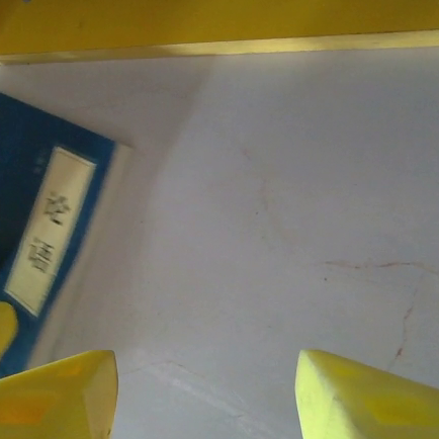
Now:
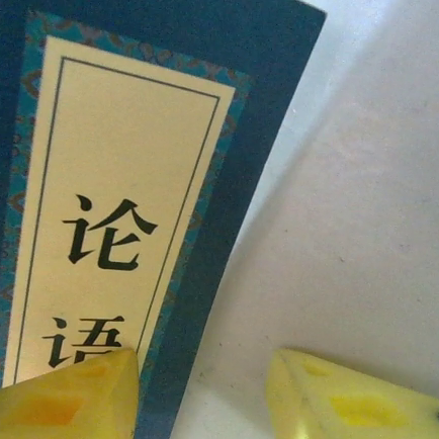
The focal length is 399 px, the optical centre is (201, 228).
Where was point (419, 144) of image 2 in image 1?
[215, 197]
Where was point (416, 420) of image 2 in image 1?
on the gripper
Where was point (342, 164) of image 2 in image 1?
[190, 207]
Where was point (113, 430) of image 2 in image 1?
on the gripper
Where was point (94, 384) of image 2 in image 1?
on the gripper
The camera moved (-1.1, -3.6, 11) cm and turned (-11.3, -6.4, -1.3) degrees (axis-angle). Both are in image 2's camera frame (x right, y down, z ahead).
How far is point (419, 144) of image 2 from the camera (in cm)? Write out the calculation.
In image 1: (215, 197)
Lens distortion: small
With the camera's turn undone = (215, 197) rotated by (11.3, 6.4, 1.3) degrees = (263, 116)
Shift in x = 263 - 419 = -156 px
Pixels from centre = 263 - 201 = 62 px
Depth = (focal length × move right - pixels from centre × move ahead) / shift = (399 × (-1.1) - 62 × 11) / (-156) = (-438.9 - 682) / (-156) = -1120.9 / (-156) = 7.2 cm
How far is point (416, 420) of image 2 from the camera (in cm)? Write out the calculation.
In image 1: it moves with the camera, so can't triangulate
Depth by eye ≈ 6.2 cm
